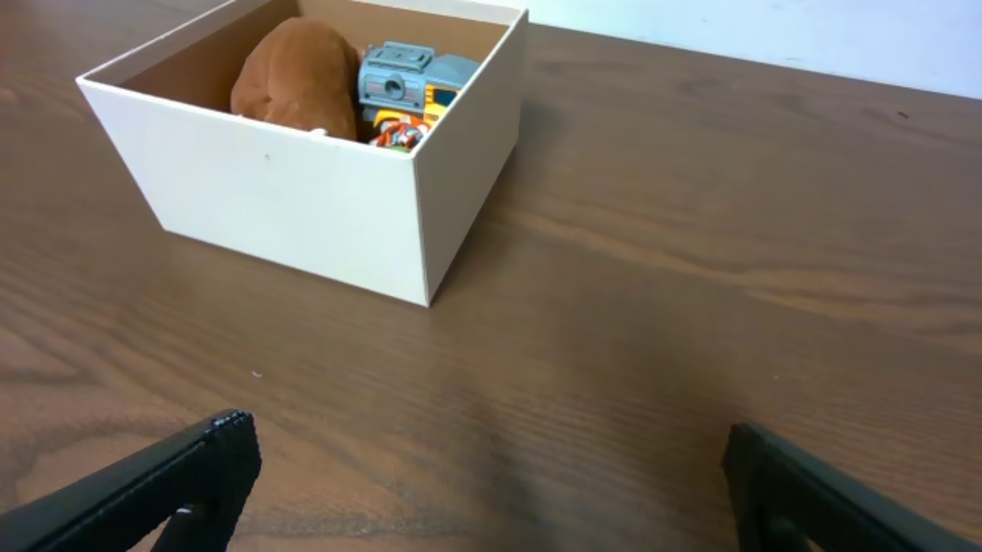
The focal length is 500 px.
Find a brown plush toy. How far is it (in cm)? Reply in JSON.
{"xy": [295, 86], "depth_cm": 31.0}
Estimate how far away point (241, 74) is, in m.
0.321
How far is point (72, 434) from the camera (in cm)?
22.7
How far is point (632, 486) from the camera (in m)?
0.220
